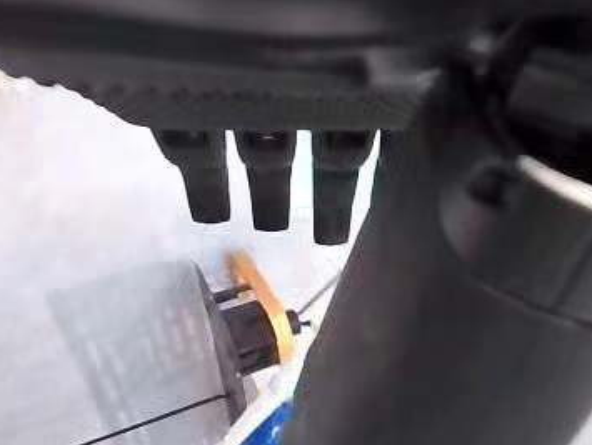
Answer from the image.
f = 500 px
The z-distance from the camera to the surface at (539,292) is 4.7 cm.
The camera is separated from the surface at (381,34) by 4.6 cm.
From the surface at (381,34) to the surface at (564,232) it is 2.4 cm.
The distance between the lens and the surface at (170,122) is 7.6 cm.
The surface at (419,59) is at a depth of 4.9 cm.
The estimated depth of the surface at (304,399) from the camera is 7.8 cm.
The straight-line distance between the surface at (419,59) and the surface at (539,292) is 2.5 cm.
From the look of it, the surface at (564,232) is 4.5 cm from the camera.
